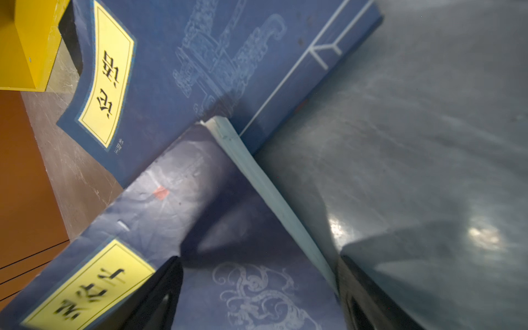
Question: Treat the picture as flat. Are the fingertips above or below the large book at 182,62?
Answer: below

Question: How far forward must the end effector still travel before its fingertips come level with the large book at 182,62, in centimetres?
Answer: 4

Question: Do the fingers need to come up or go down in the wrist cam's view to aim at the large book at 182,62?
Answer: up

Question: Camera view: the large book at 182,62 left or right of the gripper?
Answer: left

